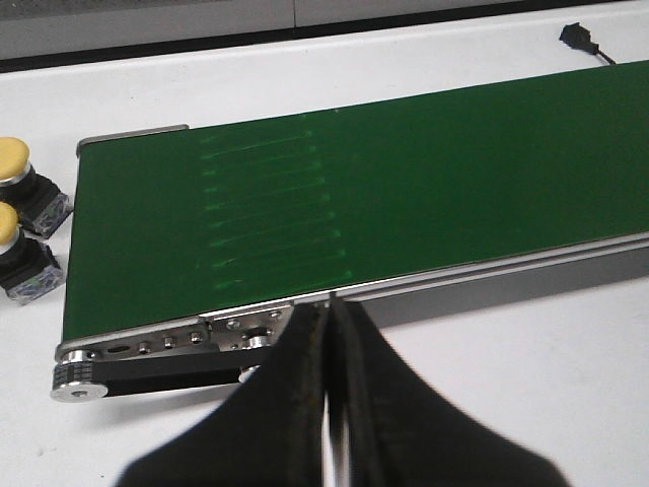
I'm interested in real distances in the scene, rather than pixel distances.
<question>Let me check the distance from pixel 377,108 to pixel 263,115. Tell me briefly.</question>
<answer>Roughly 13.9 cm.</answer>
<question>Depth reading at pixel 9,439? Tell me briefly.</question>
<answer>Estimated at 30.9 cm.</answer>
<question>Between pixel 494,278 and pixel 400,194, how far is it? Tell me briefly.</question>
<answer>approx 8.2 cm</answer>
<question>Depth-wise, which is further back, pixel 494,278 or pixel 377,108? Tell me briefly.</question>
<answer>The farther one is pixel 377,108.</answer>
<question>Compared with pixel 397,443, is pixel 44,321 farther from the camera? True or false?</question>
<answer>True.</answer>
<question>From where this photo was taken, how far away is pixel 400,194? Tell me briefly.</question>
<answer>Close to 33.0 cm.</answer>
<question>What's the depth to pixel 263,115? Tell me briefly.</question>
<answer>I'd say 47.2 cm.</answer>
